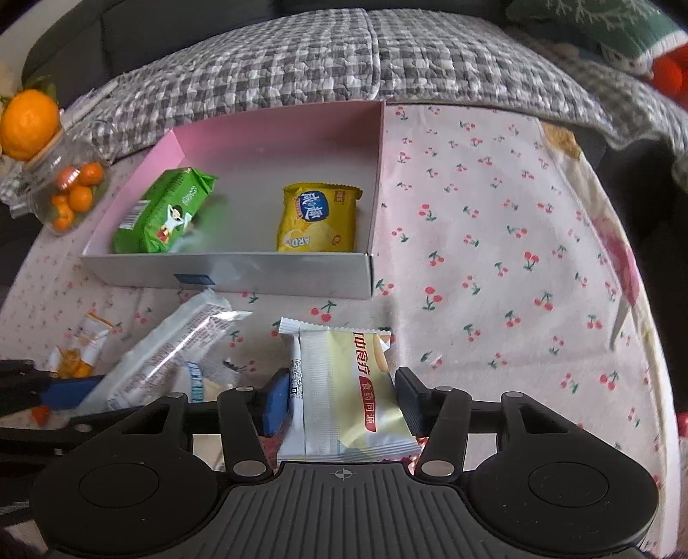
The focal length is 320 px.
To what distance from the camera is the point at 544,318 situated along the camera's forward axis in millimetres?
182

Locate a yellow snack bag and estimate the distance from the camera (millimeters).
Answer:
(318, 214), 217 millimeters

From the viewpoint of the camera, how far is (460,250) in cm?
21.8

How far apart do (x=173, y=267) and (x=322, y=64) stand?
292 mm

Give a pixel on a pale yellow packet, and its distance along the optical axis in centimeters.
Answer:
[344, 387], 12.7 centimeters

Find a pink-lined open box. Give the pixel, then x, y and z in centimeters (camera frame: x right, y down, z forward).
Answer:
(267, 268), at (-4.6, -1.7, 18.8)

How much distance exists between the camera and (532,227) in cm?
22.3

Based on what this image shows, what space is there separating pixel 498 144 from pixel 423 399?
0.30 meters

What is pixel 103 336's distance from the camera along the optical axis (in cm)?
21.4

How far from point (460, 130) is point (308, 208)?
0.676 feet

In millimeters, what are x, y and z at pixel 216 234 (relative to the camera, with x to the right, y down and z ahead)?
(-109, -53, 255)

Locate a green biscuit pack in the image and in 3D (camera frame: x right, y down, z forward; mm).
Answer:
(168,211), at (-145, -70, 228)

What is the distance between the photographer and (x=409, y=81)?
30.1 centimetres

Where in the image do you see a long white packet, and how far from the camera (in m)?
(171,352), 0.161 m

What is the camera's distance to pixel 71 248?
0.30m

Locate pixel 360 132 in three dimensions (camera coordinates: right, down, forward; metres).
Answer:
(0.015, -0.162, 0.287)

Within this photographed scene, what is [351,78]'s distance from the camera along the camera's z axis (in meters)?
0.30

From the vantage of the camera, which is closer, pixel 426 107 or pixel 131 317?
pixel 131 317

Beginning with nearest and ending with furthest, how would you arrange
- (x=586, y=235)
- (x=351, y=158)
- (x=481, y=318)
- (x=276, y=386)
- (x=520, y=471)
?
(x=520, y=471) → (x=276, y=386) → (x=481, y=318) → (x=586, y=235) → (x=351, y=158)

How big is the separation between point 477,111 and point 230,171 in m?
0.28

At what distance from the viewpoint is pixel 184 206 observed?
244 millimetres

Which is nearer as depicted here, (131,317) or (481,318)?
(481,318)
